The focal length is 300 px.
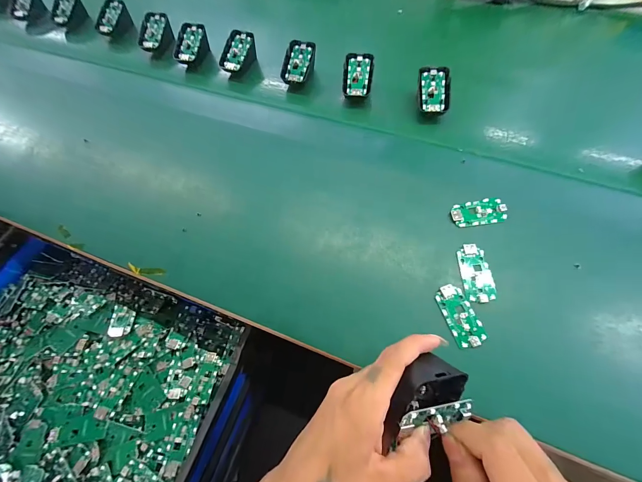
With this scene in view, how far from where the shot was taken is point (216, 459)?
0.406 m

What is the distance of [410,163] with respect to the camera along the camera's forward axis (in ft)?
1.351

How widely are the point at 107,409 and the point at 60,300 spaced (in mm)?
187

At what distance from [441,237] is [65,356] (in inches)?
20.53

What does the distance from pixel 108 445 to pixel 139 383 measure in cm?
7.3

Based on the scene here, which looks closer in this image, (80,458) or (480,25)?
(80,458)

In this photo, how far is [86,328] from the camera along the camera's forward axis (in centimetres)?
42.5

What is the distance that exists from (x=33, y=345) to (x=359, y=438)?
496 millimetres

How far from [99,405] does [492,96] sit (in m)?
0.928

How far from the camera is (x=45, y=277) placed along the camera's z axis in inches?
18.95

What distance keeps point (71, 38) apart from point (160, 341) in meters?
0.659

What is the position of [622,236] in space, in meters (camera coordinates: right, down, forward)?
(0.338, -0.005, 0.335)

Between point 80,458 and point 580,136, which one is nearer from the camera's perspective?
point 80,458

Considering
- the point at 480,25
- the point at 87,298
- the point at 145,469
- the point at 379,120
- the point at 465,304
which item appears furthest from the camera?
the point at 379,120

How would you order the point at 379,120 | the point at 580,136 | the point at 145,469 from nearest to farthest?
1. the point at 145,469
2. the point at 580,136
3. the point at 379,120

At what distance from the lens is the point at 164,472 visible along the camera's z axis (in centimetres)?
34.8

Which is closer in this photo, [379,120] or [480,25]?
[480,25]

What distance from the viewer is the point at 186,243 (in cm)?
37.7

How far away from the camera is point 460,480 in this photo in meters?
0.190

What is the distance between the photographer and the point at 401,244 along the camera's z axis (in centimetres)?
35.3

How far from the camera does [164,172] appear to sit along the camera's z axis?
0.409 m

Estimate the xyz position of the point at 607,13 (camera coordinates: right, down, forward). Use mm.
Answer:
(526, -417, 546)

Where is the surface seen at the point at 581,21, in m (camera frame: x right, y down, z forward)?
(0.489, -0.411, 0.559)
